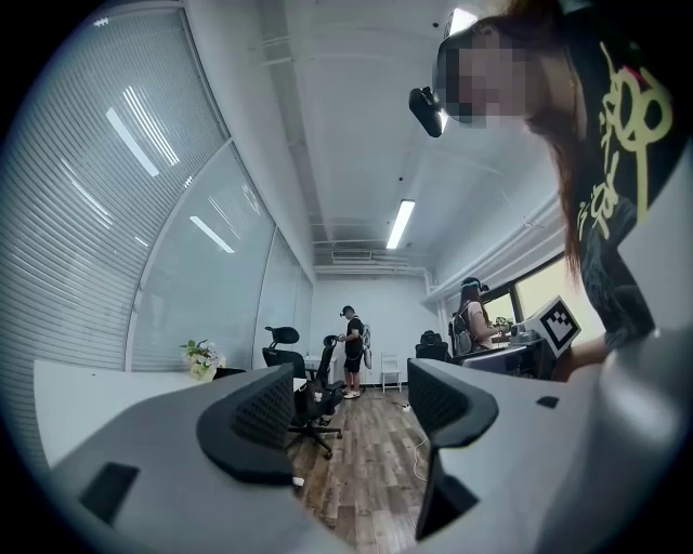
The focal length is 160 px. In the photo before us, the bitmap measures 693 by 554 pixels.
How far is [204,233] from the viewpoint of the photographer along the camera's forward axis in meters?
0.807

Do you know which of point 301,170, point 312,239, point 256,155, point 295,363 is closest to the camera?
point 295,363

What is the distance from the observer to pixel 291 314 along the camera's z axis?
7.936ft

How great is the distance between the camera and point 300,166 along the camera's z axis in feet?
7.364

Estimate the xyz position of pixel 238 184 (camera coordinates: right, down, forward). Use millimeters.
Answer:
(-920, -789, 1094)

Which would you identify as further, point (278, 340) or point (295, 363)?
point (278, 340)

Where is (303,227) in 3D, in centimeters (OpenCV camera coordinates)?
(-88.2, -99.2, 301.6)

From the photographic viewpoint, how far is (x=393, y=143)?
5.999 ft

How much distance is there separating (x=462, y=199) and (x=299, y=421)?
381.8cm

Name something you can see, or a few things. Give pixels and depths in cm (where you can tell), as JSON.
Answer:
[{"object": "office chair", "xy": [317, 417], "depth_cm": 111.8}, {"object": "desk", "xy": [97, 395]}]

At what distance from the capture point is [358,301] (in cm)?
386.6

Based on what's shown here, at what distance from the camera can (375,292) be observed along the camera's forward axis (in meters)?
3.947

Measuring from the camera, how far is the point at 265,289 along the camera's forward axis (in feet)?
5.407

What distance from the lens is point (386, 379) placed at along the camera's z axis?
10.539ft

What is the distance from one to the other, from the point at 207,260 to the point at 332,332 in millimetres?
3067

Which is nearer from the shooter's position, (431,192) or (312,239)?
(431,192)

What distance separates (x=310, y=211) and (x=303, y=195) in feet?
1.302

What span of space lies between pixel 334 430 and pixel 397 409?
1238 mm
